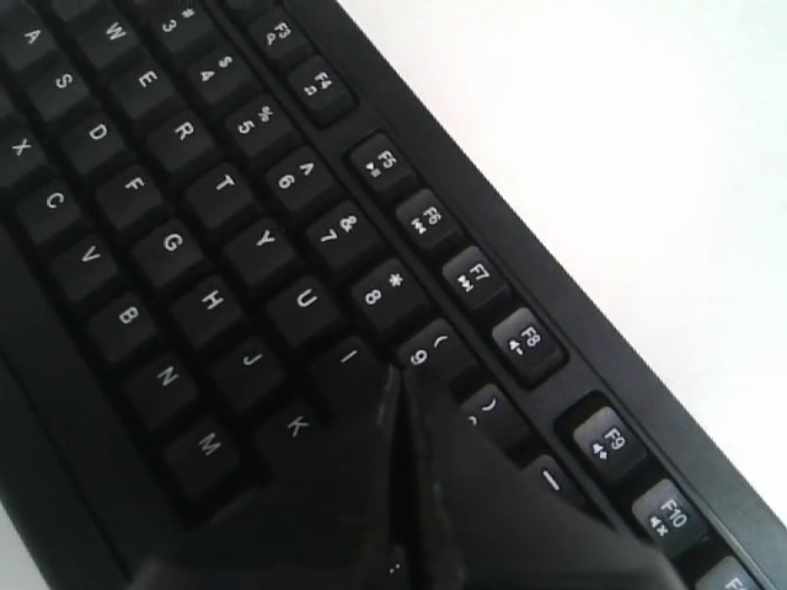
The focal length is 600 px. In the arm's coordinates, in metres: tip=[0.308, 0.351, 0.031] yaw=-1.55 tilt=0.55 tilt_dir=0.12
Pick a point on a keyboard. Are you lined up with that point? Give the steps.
Keyboard: pixel (239, 236)
Spot straight below the gripper: (402, 434)
Gap right in the picture ~ -0.041 m
Gap up in the picture ~ 0.047 m
Picture right, in the arm's axes = (cos(yaw), sin(yaw)) = (cos(-1.55), sin(-1.55)) = (0.021, -1.000)
Picture up, in the arm's axes = (-sin(yaw), cos(yaw)) = (1.000, 0.021)
Move = gap right * picture right + gap up * picture up = -0.041 * (0.021, -1.000) + 0.047 * (1.000, 0.021) = (0.046, 0.042) m
Goal = tip + move = (0.308, 0.351) + (0.046, 0.042) = (0.354, 0.393) m
Distance to move = sqrt(0.046**2 + 0.042**2) = 0.062 m
Lined up (within 0.02 m)? 0.062 >= 0.02, so no
